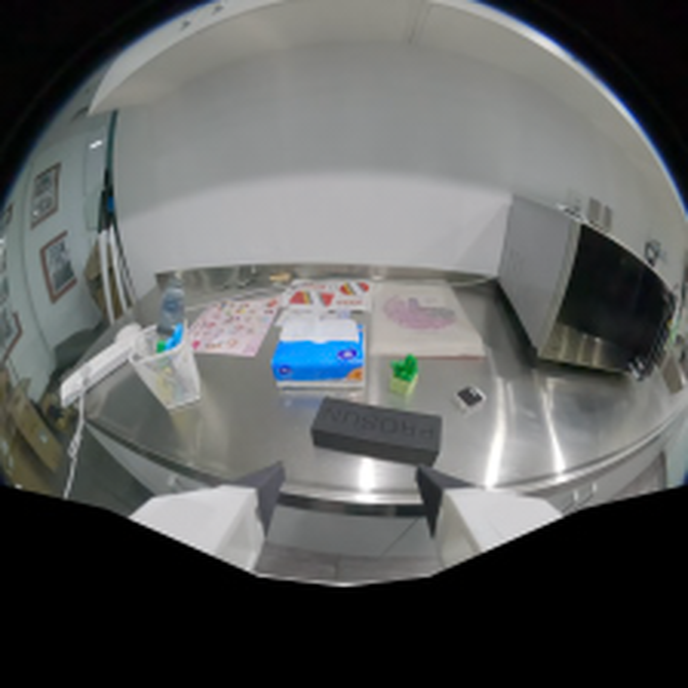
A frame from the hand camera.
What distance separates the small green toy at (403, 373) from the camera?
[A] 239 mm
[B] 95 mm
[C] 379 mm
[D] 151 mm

[C]

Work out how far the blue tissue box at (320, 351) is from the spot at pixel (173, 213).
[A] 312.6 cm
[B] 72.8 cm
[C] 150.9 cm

[B]

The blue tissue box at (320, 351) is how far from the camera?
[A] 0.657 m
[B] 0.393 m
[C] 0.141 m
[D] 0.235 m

[B]

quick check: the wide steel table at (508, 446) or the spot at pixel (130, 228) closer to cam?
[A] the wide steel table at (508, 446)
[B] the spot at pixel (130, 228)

[A]

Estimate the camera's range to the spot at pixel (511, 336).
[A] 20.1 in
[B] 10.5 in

[A]

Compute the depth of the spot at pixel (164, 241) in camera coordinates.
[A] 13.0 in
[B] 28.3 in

[B]

